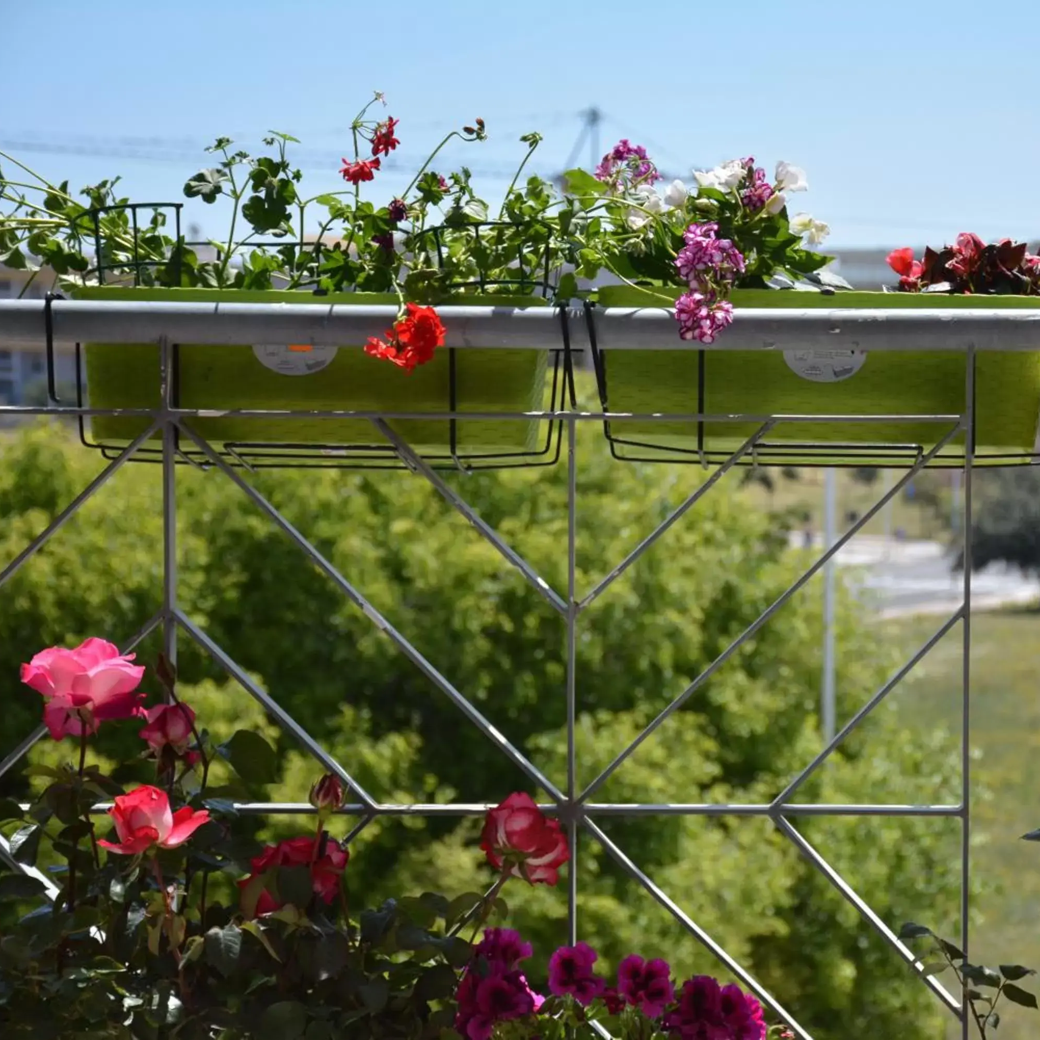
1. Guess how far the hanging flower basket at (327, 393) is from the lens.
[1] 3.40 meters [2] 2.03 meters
[2] 2.03 meters
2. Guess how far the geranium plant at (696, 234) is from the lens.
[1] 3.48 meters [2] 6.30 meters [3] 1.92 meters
[3] 1.92 meters
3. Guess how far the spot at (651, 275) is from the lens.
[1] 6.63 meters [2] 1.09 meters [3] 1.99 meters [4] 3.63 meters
[3] 1.99 meters
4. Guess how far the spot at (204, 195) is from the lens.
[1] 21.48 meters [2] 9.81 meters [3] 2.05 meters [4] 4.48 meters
[3] 2.05 meters
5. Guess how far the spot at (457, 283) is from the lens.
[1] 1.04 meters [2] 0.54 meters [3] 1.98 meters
[3] 1.98 meters
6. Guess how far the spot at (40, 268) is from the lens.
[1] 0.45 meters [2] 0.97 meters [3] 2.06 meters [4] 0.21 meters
[3] 2.06 meters
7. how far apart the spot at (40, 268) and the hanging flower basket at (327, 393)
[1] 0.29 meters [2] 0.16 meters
[1] 0.29 meters
